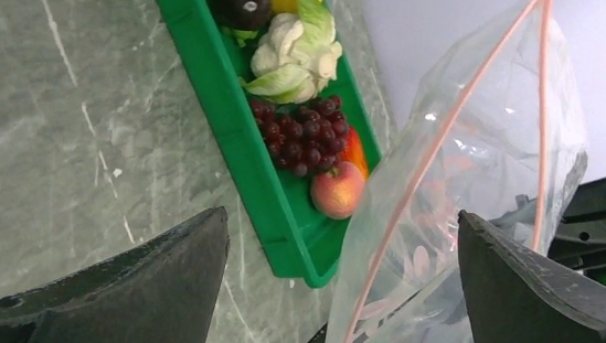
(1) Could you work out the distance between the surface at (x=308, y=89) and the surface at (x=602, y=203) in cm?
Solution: 34.5
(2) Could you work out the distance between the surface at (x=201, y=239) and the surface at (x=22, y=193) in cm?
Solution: 28.8
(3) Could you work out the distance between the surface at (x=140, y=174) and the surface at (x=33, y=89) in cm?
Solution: 10.6
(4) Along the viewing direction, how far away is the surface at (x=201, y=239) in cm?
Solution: 13.1
